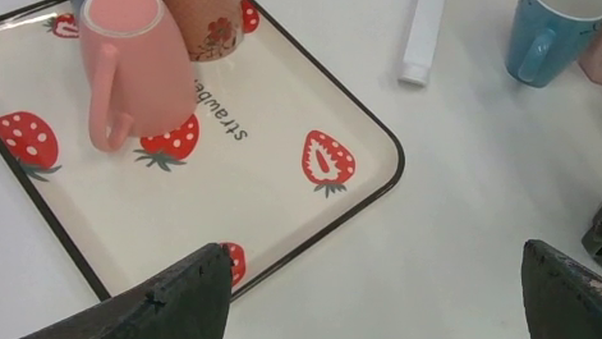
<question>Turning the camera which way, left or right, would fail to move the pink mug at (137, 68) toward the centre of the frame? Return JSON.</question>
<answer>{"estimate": "right"}</answer>
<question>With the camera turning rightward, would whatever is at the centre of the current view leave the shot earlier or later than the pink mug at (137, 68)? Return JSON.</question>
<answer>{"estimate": "later"}</answer>
